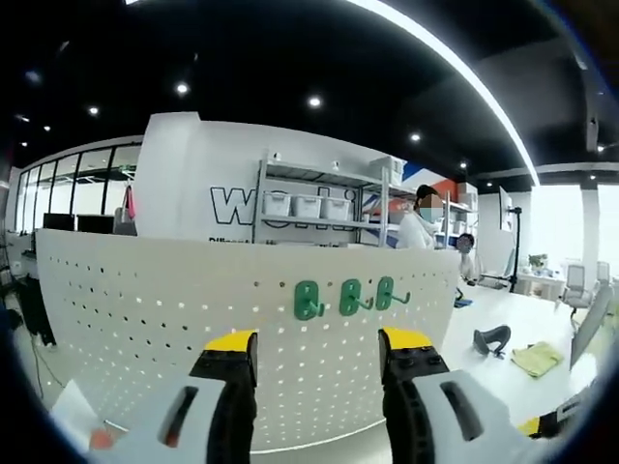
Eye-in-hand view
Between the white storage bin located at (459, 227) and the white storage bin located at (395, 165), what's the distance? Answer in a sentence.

Taking depth into account, the white storage bin located at (459, 227) and the white storage bin located at (395, 165) are 186 cm apart.

